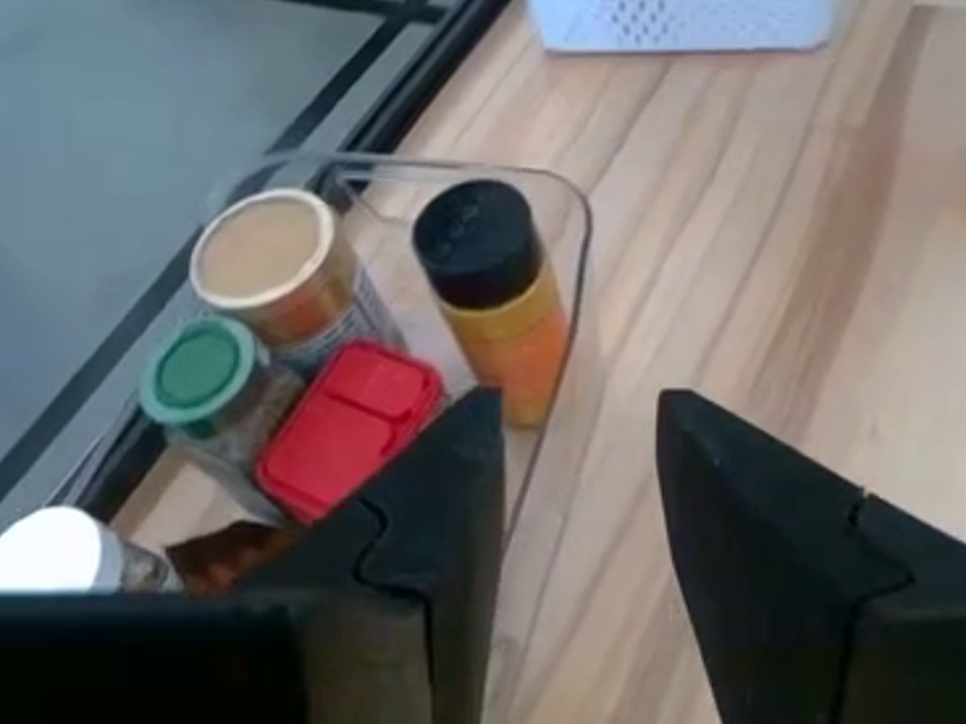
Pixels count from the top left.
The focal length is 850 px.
1. What is the Euclidean distance from the gripper fingertips to the green-lidded jar at <203, 373>?
[A] 218 mm
[B] 124 mm
A
2. How far away along the pointing direction is the flat red lid at <350, 431> from the gripper fingertips?
[A] 165 mm
[B] 77 mm
A
3. the black lid at <489, 292> or the tan-lidded jar at <271, 258> closer to fingers
[A] the black lid
[B] the tan-lidded jar
A
4. need to line the fingers up with the flat red lid at <350, 431>, which way, left or right?
[A] left
[B] right
A
